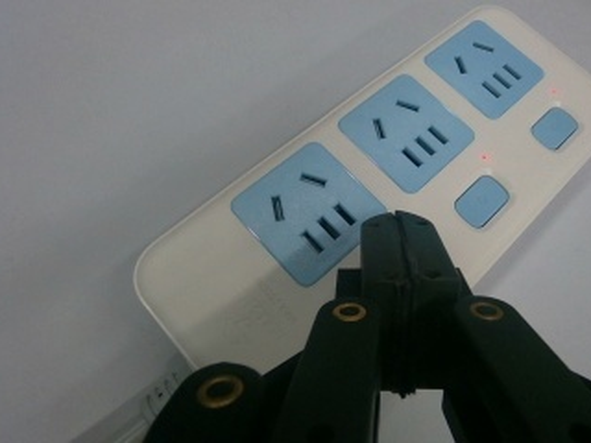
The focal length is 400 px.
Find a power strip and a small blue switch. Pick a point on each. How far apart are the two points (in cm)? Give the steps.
Power strip: pixel (455, 144), depth ≈ 13.0 cm
Small blue switch: pixel (482, 200), depth ≈ 12.5 cm
Difference in the image plane ≈ 2.0 cm
Depth difference = 13.0 - 12.5 = 0.5 cm
Total distance = √(difference in the image plane² + depth difference²) = √(2.0² + 0.5²) = 2.1 cm
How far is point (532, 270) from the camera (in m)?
0.150
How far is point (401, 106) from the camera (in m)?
0.135
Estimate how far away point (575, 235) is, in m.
0.157
